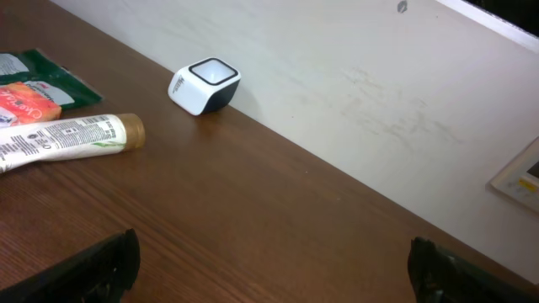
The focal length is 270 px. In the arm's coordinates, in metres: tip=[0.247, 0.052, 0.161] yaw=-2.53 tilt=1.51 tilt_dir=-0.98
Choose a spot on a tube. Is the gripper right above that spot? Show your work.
Tube: at (99, 135)
Spot straight below the gripper: below the image
Error right in the image ≈ -0.149 m
Error up in the image ≈ 0.207 m
Image right, in the arm's axes = (cos(yaw), sin(yaw)) = (cos(-2.53), sin(-2.53)) = (-0.819, -0.574)
Image up, in the arm's axes = (-sin(yaw), cos(yaw)) = (0.574, -0.819)
Move = error right × image right + error up × image up = -0.149 × (-0.819, -0.574) + 0.207 × (0.574, -0.819) = (0.241, -0.084) m
Target = tip + move = (0.247, 0.052) + (0.241, -0.084) = (0.488, -0.032) m
Distance to move = √(0.241² + (-0.084)²) = 0.255 m
Lined up (within 0.02 m)? 0.255 ≥ 0.02, so no
